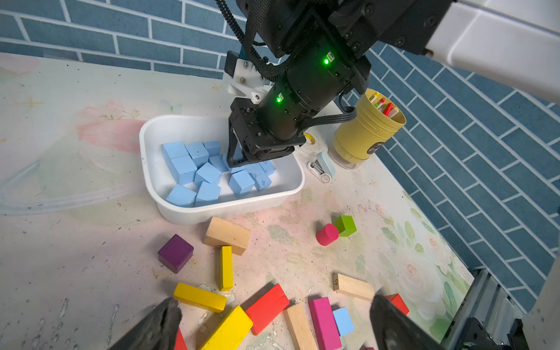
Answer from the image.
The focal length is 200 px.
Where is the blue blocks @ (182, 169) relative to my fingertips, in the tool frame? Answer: 13.8 centimetres left, then 2.4 centimetres down, then 21.5 centimetres forward.
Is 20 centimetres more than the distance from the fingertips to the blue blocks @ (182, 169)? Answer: No.
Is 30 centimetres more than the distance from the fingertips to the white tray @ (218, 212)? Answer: Yes.
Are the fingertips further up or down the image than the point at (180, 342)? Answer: Up.
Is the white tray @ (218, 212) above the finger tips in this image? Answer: Yes.
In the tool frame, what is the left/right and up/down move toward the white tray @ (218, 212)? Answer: 7.6 centimetres left, then 6.2 centimetres down.
